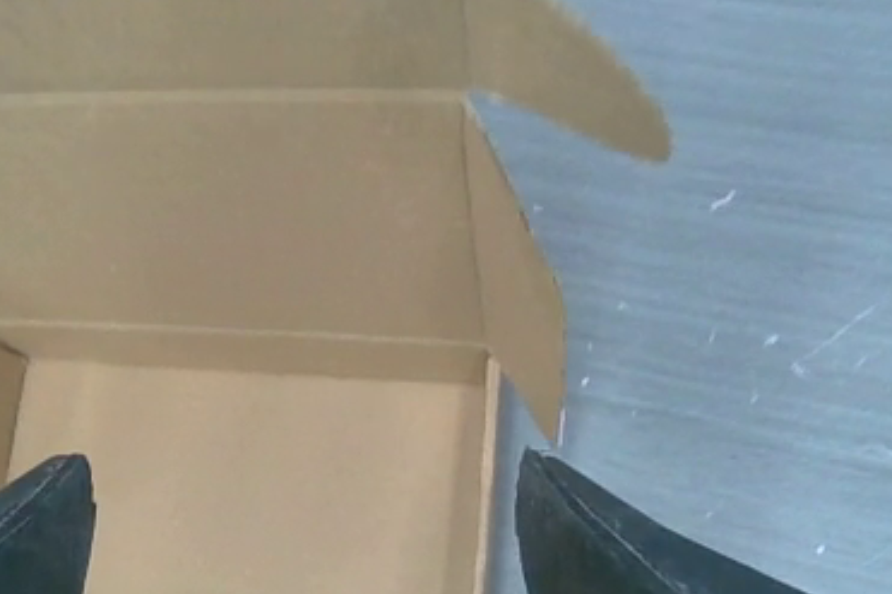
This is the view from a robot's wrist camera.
Operator: Would the gripper still be short of the box near x=203, y=205 after advancing 0.07 m in the direction it points?
Robot: Yes.
Operator: left or right of the gripper, the box near x=203, y=205?
Robot: Left.
